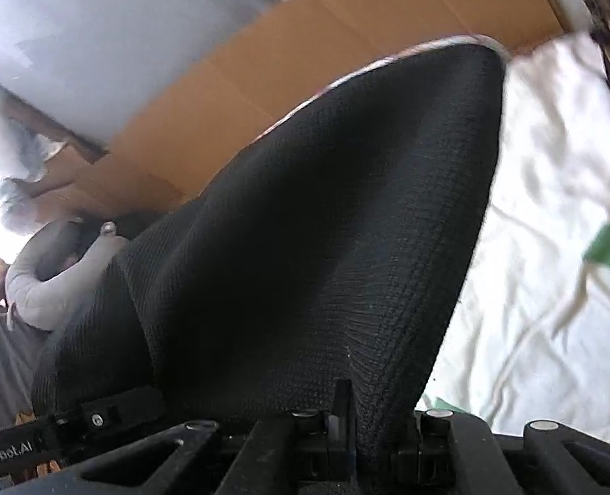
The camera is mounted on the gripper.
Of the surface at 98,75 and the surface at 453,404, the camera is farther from the surface at 98,75.
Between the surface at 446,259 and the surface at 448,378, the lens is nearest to the surface at 446,259.
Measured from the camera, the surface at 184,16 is 632 mm away.
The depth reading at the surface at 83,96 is 763 mm.
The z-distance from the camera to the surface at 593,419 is 312 mm.
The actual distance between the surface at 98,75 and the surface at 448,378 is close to 696 mm.
